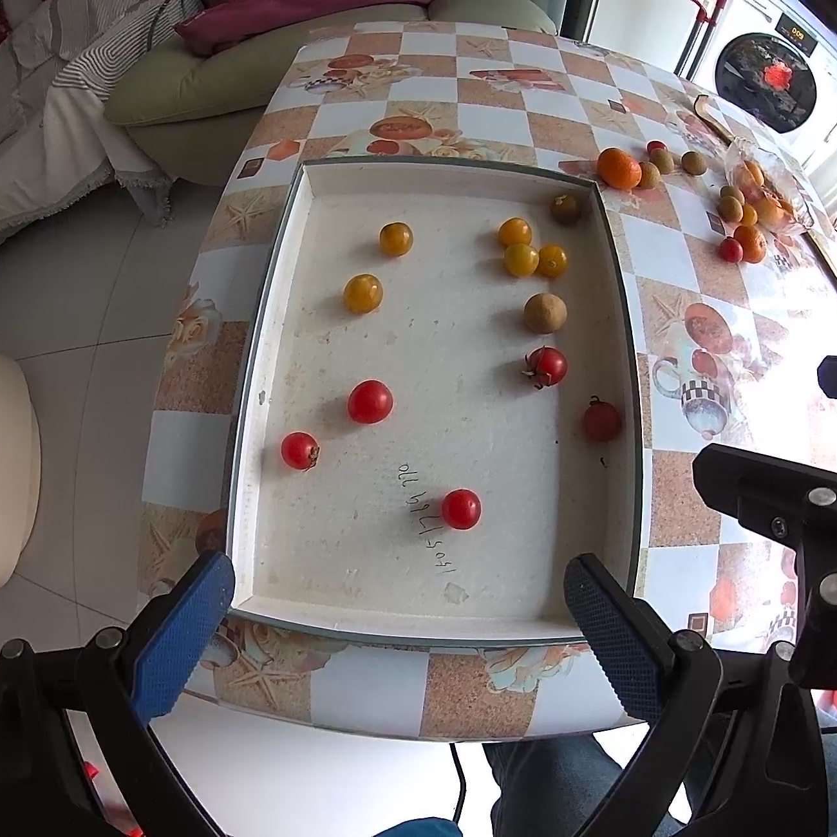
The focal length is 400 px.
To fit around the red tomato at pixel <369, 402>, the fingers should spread 2 centimetres.
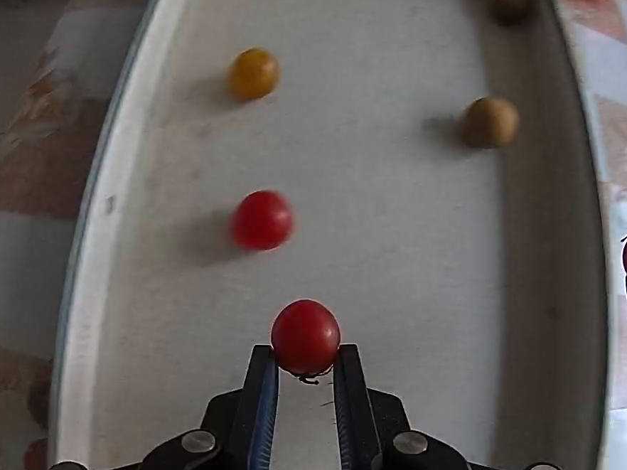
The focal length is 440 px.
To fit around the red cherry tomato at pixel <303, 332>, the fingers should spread 2 centimetres.
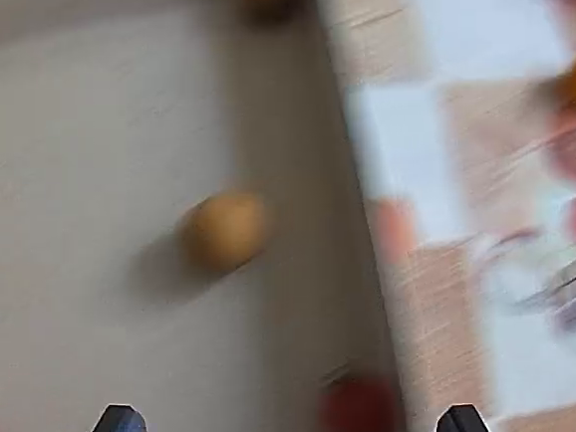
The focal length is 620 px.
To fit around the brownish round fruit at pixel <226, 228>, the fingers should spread 3 centimetres.
